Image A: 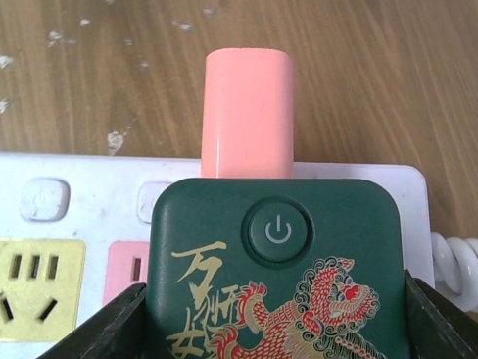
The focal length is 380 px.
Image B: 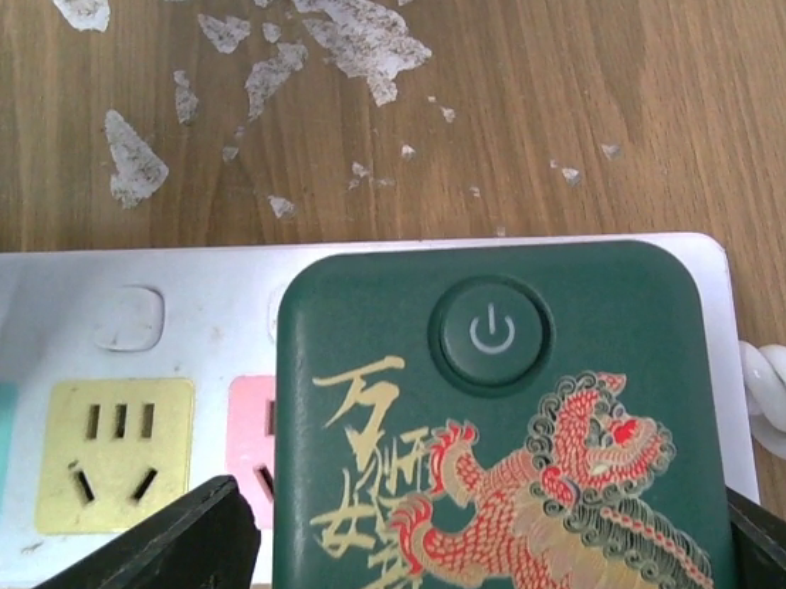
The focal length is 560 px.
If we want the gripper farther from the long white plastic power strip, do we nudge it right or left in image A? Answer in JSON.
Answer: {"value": "right"}
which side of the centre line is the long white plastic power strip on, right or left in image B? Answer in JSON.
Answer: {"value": "left"}
